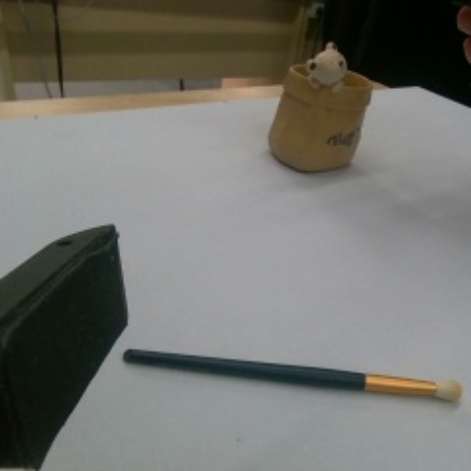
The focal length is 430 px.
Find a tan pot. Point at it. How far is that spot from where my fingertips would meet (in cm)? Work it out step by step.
Where the fingertips would meet: at (328, 243), depth ≈ 11.2 cm
Tan pot: at (320, 122), depth ≈ 35.4 cm
Ahead = object depth - fingertip depth = 35.4 - 11.2 = 24.2 cm
Right of the fingertips ≈ 1.5 cm
Down from the fingertips ≈ -9.6 cm
Straight-line distance = √(ahead² + right² + down²) = √(24.2² + 1.5² + (-9.6)²) = 26.1 cm
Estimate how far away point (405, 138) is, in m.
0.506
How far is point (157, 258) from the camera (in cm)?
25.1
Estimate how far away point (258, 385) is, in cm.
19.2
